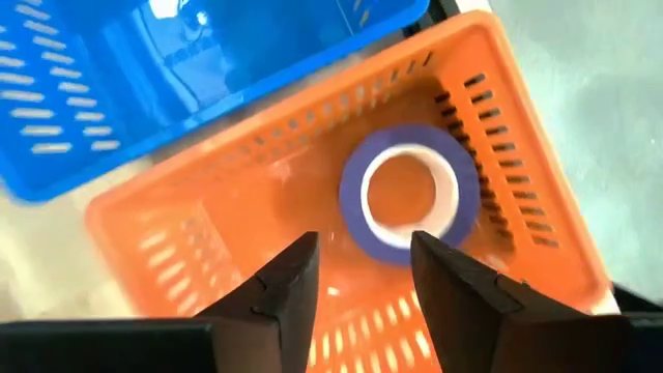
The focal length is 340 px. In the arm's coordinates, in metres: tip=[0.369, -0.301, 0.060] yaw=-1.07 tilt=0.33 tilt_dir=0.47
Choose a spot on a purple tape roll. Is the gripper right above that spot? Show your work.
Purple tape roll: pixel (408, 195)
Going straight down, the gripper lands at: (361, 229)
Error right in the image ≈ 0.026 m
Error up in the image ≈ 0.013 m
Image right, in the arm's axes = (cos(yaw), sin(yaw)) = (cos(-1.07), sin(-1.07)) = (0.480, -0.877)
Image up, in the arm's axes = (-sin(yaw), cos(yaw)) = (0.877, 0.480)
Move = error right × image right + error up × image up = 0.026 × (0.480, -0.877) + 0.013 × (0.877, 0.480) = (0.024, -0.017) m
Target = tip + move = (0.369, -0.301) + (0.024, -0.017) = (0.393, -0.318) m
Distance to move = √(0.024² + (-0.017)²) = 0.029 m
Lined up (within 0.02 m)? 0.029 ≥ 0.02, so no
